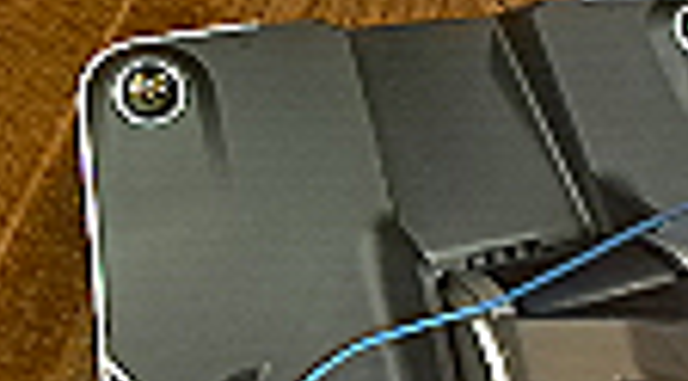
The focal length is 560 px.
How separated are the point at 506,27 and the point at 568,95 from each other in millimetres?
100

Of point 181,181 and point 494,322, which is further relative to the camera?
point 181,181

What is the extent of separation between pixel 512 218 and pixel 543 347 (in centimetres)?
18.8

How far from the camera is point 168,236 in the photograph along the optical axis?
0.412 meters

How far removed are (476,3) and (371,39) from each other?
41.0cm

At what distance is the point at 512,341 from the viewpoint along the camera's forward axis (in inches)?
13.18

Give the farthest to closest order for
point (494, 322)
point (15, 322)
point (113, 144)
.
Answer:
point (15, 322) → point (113, 144) → point (494, 322)

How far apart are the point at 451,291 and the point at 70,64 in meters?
0.589

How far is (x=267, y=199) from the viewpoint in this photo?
0.431 metres

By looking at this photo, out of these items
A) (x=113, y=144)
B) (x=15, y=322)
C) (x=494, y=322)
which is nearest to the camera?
(x=494, y=322)

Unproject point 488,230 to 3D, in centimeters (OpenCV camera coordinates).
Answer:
(12.5, 3.4, 48.3)

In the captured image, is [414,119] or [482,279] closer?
[482,279]

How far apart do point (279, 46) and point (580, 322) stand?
313mm

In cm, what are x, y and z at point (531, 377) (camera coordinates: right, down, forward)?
(10.7, 10.7, 32.5)

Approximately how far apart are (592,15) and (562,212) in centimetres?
20.9

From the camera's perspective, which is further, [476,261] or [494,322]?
[476,261]

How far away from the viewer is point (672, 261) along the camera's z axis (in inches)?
15.15

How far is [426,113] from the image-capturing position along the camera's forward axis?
1.691ft

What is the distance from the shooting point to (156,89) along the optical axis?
42.6cm

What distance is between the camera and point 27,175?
0.681 m

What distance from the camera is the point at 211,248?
16.35 inches

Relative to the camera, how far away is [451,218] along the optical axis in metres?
0.481

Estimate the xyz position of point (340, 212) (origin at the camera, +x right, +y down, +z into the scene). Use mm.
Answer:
(-2, 16, 437)
